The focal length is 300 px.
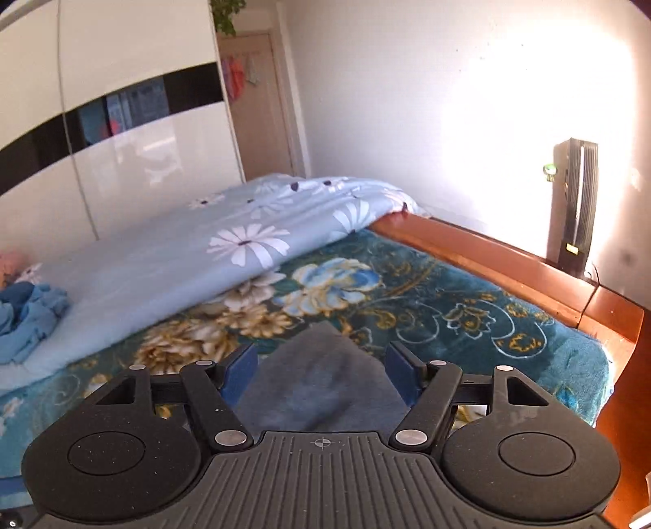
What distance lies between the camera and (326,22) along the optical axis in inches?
78.95

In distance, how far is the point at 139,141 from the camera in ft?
4.772

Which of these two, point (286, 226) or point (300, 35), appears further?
point (300, 35)

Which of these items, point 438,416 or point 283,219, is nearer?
point 438,416

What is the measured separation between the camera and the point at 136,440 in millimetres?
50

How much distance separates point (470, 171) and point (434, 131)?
36.2 centimetres

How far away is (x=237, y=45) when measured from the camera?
101.32 inches

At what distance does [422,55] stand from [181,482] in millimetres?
2099

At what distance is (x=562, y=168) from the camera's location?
101.5 cm

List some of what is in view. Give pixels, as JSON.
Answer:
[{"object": "bunched grey knit garment", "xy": [322, 387]}]

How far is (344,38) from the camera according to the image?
6.375 feet

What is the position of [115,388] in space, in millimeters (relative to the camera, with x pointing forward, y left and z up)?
(71, 61, -32)

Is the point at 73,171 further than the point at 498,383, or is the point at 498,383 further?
the point at 73,171

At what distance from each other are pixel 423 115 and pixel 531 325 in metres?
1.767

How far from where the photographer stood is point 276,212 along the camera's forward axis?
2.710 ft

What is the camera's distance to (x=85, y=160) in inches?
51.68

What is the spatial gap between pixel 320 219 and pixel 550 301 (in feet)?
1.727

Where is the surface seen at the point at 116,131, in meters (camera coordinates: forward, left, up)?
(1.354, 1.220, 0.881)
